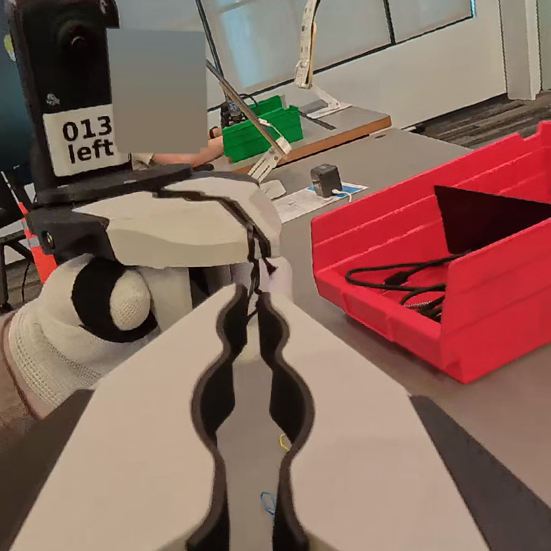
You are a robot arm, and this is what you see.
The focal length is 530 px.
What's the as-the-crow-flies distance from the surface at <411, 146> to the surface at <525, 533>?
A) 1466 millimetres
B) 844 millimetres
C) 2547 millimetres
A) 1466 millimetres

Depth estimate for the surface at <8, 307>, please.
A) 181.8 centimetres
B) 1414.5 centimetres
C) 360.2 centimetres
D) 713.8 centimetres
C) 360.2 centimetres

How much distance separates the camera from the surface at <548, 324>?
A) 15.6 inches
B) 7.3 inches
A) 15.6 inches

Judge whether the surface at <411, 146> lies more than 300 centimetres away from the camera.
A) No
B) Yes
A) No

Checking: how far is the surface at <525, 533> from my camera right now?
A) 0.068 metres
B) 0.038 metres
A) 0.068 metres

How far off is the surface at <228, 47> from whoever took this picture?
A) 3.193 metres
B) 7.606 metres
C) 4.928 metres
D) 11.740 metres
C) 4.928 metres

